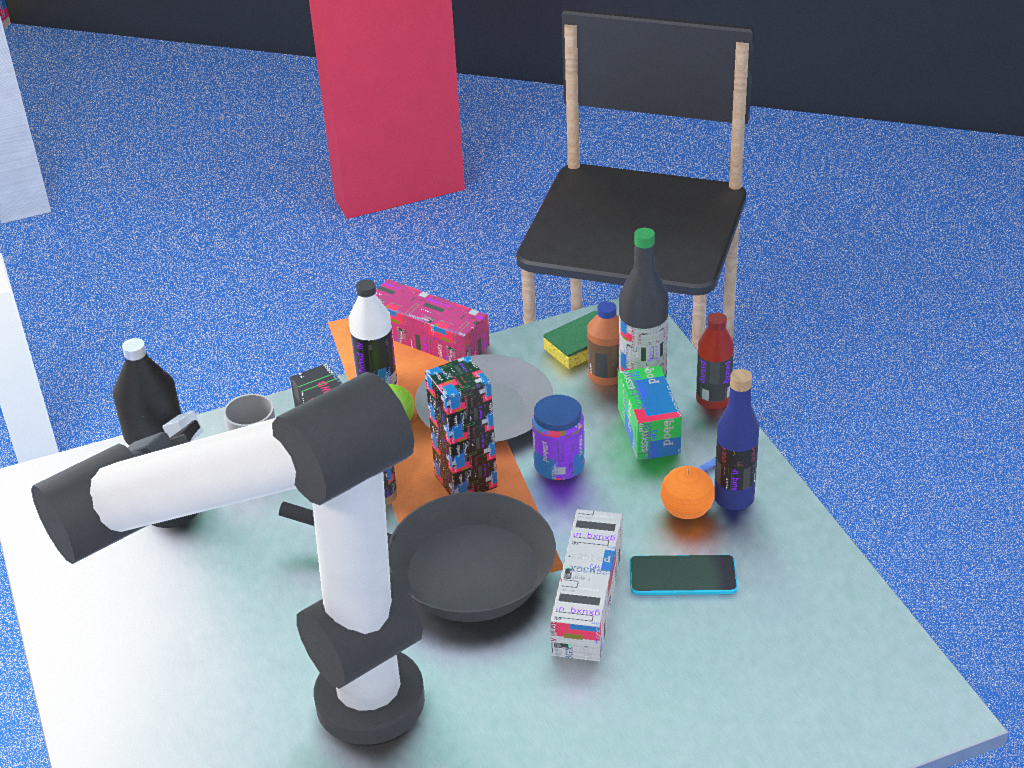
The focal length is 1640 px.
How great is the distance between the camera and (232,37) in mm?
5309

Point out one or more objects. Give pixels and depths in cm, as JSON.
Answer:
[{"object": "jar", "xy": [558, 437], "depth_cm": 242.1}]

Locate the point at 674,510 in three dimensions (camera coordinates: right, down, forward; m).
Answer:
(0.236, 0.183, 2.375)

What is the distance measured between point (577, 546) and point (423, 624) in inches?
9.41

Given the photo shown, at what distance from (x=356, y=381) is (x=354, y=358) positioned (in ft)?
2.578

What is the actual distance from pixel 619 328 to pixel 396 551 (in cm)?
51.8

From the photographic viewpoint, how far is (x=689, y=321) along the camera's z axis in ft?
13.426

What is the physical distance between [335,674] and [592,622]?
13.90 inches

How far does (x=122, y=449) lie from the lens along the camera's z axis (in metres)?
2.042

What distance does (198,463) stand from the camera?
1.901 metres

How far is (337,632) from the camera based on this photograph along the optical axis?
2002mm

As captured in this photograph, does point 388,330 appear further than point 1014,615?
No

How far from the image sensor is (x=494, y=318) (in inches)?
162.83

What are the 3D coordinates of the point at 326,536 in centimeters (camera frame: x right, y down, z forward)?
(-21.5, 17.7, 190.3)

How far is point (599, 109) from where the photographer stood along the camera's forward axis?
16.165ft

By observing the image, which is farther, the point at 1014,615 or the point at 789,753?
the point at 1014,615

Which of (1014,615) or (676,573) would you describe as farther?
(1014,615)

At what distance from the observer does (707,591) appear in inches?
89.88
